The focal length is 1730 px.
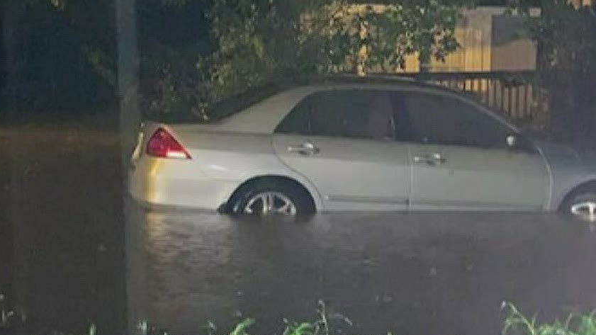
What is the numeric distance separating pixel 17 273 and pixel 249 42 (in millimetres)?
6492

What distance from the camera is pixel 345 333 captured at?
10.2m

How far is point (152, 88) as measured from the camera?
31156mm

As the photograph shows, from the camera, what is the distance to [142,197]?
51.1ft

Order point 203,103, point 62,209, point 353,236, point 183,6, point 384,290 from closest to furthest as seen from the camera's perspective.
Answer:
1. point 384,290
2. point 353,236
3. point 62,209
4. point 203,103
5. point 183,6

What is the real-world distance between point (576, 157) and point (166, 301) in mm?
5418

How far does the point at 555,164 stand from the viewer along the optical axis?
50.7ft

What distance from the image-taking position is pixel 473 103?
50.8 feet

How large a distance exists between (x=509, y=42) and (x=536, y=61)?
16.4 feet

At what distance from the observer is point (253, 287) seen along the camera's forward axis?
38.9 feet

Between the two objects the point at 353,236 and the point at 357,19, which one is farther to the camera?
the point at 357,19

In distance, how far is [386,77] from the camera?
1607 cm

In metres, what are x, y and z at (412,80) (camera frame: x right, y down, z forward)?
(1.07, -0.82, 16.26)

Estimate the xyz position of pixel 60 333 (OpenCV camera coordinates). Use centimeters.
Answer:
(-141, 99, 1021)

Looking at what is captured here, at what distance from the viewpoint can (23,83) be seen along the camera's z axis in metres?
35.2

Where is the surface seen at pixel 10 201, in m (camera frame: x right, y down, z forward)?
(-2.92, 0.34, 17.49)

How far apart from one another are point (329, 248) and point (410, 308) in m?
2.42

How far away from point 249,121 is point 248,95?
0.62 m

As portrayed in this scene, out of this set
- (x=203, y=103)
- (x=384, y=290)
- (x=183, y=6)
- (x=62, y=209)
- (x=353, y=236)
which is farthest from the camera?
(x=183, y=6)

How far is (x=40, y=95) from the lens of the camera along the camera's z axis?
34.9 m

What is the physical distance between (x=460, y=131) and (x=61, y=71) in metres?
21.1

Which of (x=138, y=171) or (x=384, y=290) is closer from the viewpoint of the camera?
(x=384, y=290)

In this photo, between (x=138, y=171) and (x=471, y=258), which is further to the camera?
(x=138, y=171)
